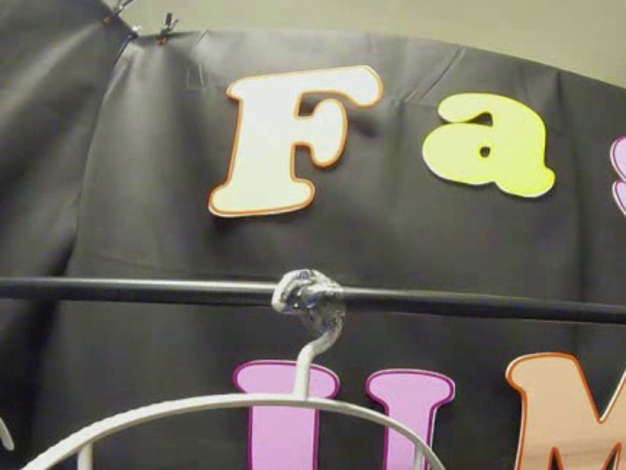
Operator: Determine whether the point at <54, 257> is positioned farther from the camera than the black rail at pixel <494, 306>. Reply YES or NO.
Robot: YES.
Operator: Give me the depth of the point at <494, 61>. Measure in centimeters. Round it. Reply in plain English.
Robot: The depth of the point at <494, 61> is 84 cm.
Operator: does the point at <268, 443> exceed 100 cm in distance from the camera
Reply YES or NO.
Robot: NO.
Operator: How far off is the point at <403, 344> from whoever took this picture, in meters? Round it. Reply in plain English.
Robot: The point at <403, 344> lies at roughly 0.62 m from the camera.
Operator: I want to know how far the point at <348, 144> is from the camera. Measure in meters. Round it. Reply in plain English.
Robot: The point at <348, 144> lies at roughly 0.74 m from the camera.
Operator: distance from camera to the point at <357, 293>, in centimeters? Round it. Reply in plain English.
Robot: Seen from the camera, the point at <357, 293> lies at a depth of 29 cm.
